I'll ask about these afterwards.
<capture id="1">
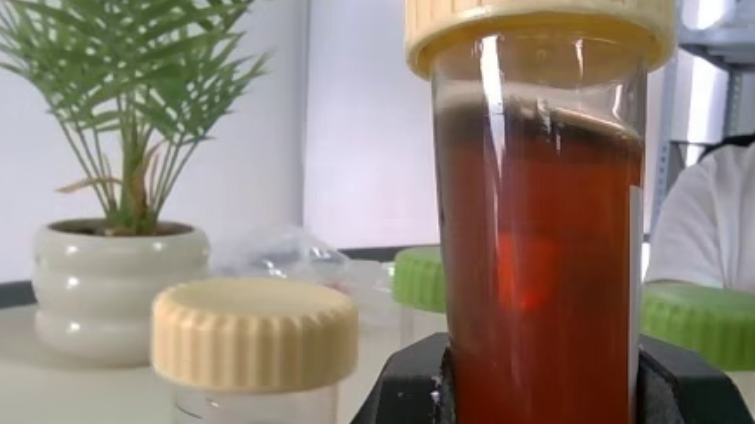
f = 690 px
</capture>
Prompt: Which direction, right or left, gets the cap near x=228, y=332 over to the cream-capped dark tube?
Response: right

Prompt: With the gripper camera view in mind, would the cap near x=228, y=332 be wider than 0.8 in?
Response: Yes

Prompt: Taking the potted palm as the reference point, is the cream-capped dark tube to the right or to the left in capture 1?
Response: right

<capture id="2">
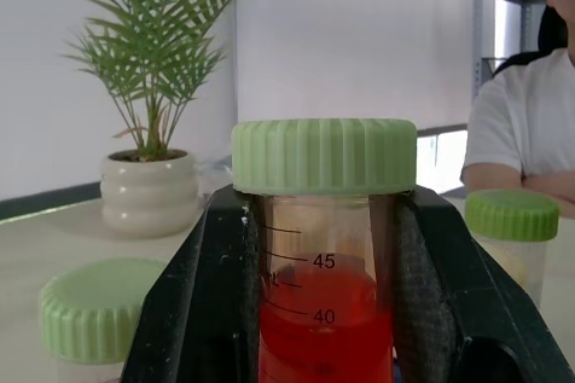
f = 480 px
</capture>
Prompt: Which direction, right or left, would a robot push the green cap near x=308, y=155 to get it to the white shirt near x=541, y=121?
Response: right

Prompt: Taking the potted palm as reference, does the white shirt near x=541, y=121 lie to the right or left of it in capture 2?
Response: right

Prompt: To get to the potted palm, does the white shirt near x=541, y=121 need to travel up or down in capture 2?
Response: up

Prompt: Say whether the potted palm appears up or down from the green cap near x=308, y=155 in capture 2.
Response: up

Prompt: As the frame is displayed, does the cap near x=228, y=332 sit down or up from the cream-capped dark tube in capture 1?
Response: down

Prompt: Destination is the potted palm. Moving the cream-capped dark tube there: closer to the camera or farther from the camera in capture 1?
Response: farther

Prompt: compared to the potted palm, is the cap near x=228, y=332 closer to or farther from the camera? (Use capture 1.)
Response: closer

